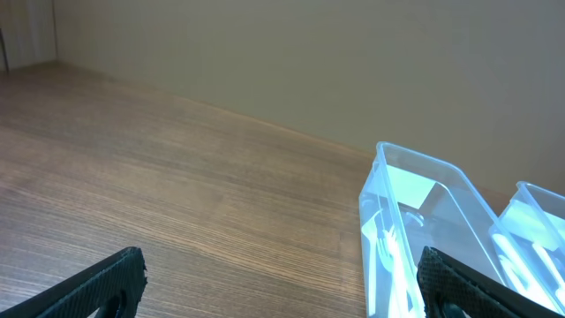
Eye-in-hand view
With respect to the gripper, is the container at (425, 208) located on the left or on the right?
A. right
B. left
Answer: A
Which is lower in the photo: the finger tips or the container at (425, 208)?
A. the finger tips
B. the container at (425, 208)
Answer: A
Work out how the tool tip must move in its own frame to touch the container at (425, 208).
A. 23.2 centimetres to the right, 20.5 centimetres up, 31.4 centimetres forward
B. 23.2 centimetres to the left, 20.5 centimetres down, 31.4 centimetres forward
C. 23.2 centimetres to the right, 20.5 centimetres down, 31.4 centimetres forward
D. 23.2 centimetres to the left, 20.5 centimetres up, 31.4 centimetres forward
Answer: C
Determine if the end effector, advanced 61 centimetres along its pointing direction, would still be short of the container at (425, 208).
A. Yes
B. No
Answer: B
